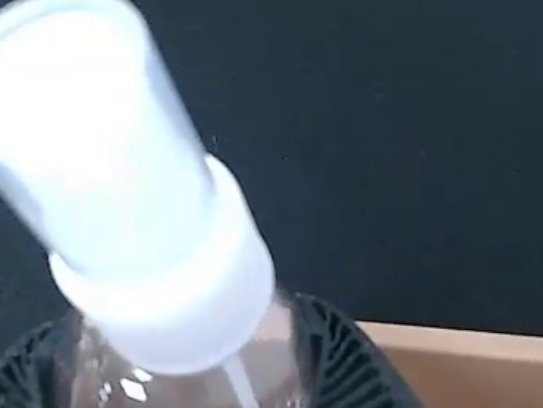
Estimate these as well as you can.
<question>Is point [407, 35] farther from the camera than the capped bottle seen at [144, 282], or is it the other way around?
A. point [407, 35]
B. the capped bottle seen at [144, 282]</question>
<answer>A</answer>
